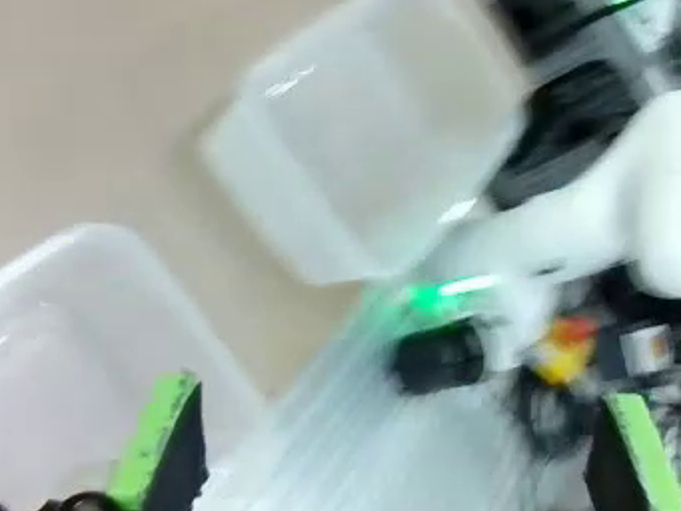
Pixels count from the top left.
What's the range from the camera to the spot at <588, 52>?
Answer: 70.2 inches
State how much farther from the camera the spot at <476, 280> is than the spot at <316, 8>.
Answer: 6.6 inches
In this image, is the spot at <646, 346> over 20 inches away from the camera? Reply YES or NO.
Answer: YES
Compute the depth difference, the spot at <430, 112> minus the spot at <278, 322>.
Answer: 8.0 inches
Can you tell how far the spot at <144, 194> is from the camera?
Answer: 22.3 inches
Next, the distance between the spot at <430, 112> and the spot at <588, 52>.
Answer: 46.0 inches
